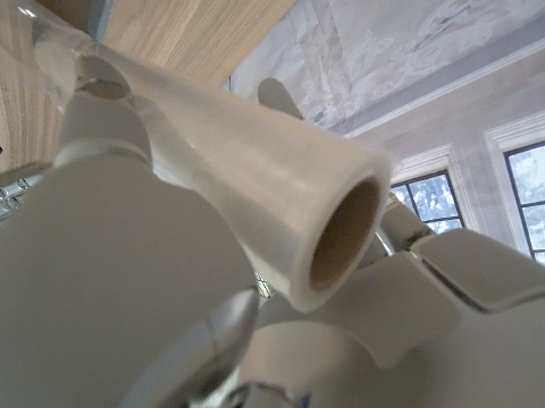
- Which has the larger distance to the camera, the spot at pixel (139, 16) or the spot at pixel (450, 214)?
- The spot at pixel (450, 214).
